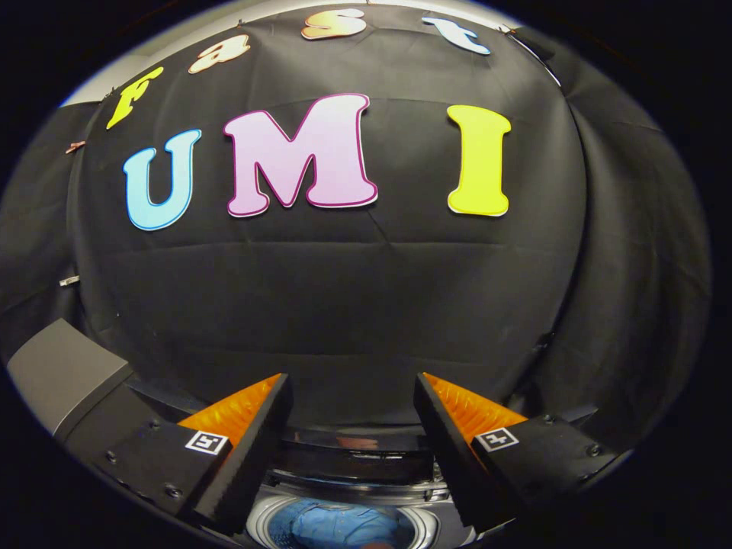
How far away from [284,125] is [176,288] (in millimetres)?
611

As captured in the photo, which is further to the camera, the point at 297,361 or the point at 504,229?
the point at 297,361

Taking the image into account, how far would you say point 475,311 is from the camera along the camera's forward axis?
0.621 metres

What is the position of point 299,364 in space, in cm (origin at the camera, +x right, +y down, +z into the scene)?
(-20.0, 30.9, 69.0)

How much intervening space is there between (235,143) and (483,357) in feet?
3.213

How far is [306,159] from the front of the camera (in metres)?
0.499

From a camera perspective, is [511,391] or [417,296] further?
[511,391]

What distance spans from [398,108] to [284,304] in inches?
24.76

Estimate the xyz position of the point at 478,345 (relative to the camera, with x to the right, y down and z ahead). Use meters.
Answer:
(0.334, 0.234, 0.658)

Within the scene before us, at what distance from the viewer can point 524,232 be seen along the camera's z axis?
54.6cm

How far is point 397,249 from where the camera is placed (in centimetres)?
57.0

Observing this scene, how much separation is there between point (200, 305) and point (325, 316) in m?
0.386

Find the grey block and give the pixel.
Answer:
[62, 374]

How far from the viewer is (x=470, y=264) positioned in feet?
1.896

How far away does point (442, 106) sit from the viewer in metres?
0.442

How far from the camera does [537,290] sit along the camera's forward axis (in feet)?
1.965

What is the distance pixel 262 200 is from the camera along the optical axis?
1.758 feet

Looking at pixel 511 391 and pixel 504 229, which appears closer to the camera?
pixel 504 229

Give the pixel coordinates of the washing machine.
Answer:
(348, 457)
